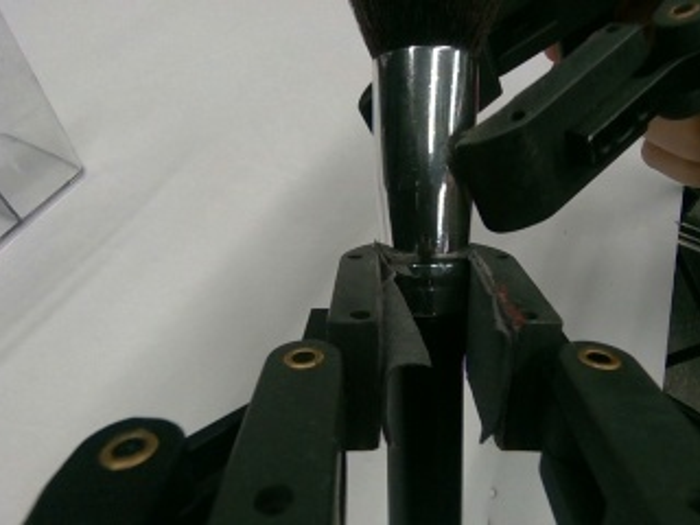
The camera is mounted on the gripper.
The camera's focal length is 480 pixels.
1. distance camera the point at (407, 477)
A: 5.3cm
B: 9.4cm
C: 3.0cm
B
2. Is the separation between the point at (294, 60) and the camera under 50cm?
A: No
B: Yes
B
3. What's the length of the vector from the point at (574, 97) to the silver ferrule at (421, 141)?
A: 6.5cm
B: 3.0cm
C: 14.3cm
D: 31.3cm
B
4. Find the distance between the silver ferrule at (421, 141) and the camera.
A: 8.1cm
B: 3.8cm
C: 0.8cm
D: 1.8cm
A
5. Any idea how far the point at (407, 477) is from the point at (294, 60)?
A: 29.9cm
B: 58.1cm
A
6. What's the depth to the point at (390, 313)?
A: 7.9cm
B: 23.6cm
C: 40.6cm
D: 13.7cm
A
